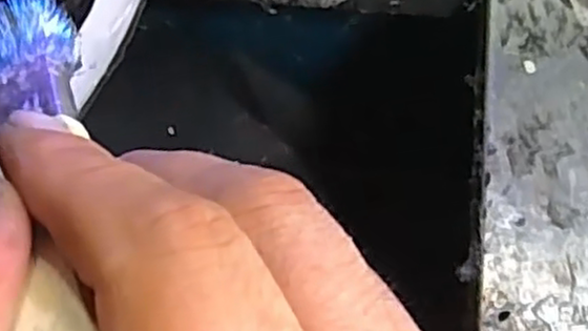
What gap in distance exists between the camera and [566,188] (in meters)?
0.361

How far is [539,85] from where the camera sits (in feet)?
1.223

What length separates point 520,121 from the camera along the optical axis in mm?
369

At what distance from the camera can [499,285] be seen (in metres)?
0.349

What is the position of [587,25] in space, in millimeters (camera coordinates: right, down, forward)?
(147, -70, 380)

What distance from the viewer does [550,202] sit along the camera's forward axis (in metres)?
0.360

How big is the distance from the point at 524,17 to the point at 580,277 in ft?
0.434

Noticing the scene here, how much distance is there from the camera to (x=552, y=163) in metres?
0.365

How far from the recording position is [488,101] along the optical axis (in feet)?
1.224

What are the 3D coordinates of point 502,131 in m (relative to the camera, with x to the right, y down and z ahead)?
(0.102, -0.016, 0.367)

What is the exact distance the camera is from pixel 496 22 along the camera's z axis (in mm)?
381

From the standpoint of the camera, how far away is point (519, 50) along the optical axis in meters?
0.377

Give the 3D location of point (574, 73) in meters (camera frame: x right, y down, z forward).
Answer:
(0.139, -0.046, 0.374)

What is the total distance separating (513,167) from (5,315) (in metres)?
0.299

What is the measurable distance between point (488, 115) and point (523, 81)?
2.5cm
